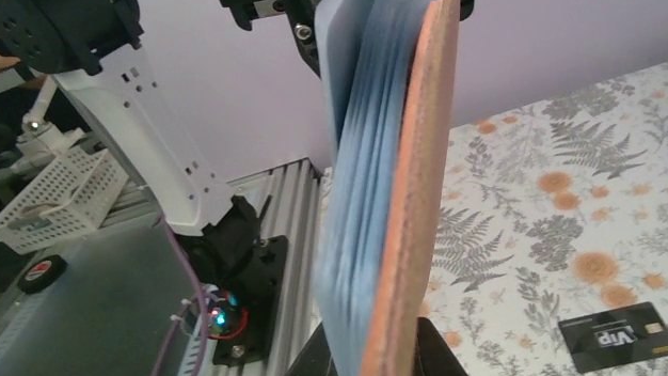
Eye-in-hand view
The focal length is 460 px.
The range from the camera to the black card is 40.1 cm.
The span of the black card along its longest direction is 8.4 cm.
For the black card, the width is 5.0 cm.
